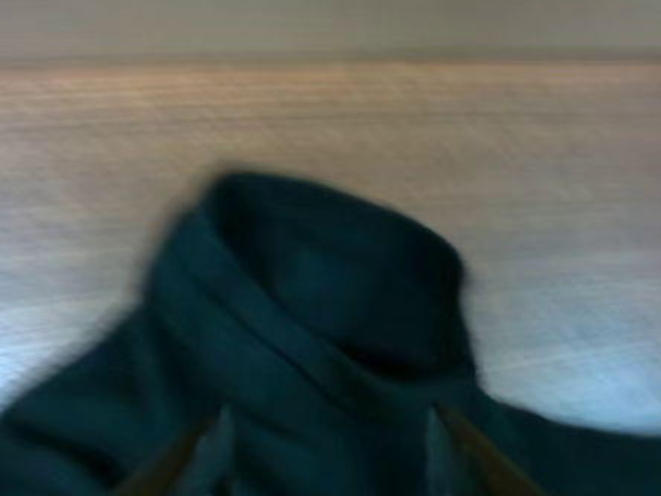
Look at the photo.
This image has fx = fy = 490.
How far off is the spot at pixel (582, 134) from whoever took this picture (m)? 0.233 m
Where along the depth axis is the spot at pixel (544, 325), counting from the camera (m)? 0.204 m
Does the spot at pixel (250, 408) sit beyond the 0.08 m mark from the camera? Yes
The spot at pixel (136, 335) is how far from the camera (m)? 0.176 m
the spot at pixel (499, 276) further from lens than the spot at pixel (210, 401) Yes
